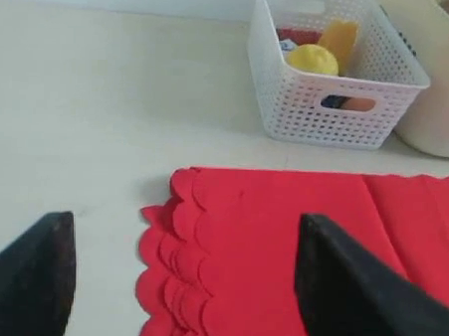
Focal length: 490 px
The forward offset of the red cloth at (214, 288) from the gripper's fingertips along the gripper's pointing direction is 0.195 m.
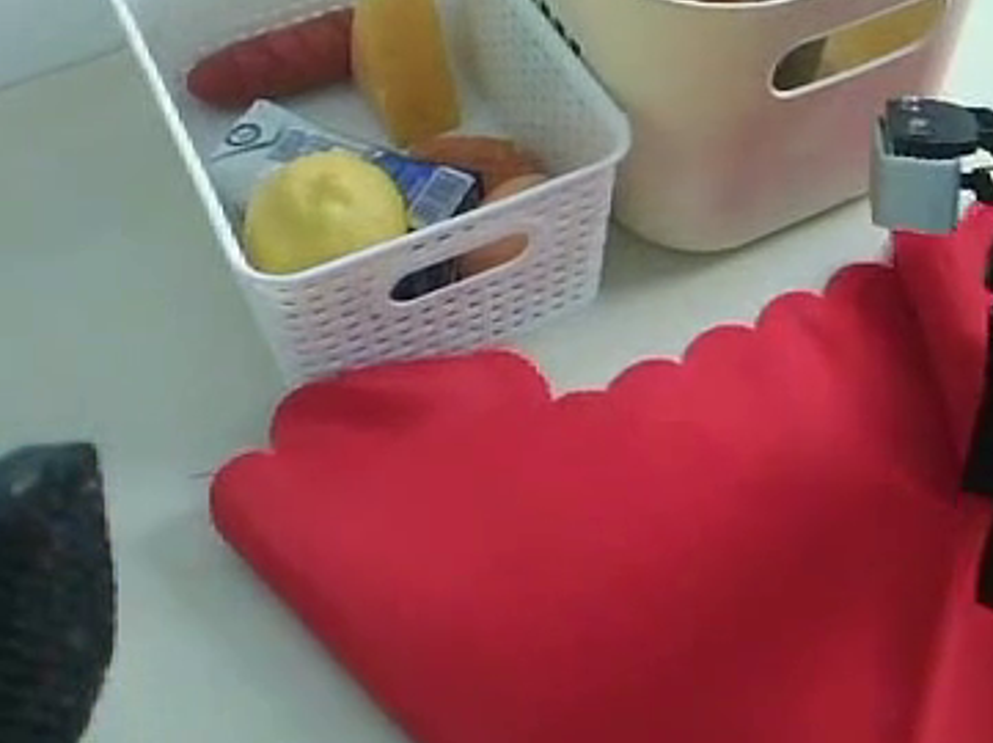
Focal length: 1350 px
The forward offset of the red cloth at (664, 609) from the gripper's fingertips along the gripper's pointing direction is 0.270 m.
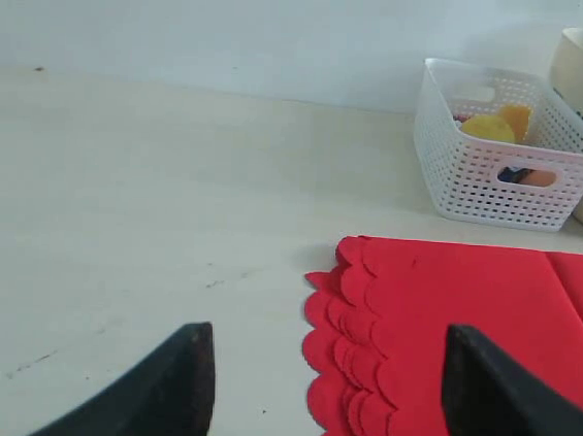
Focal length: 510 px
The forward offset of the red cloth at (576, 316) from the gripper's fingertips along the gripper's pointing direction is 0.244 m.
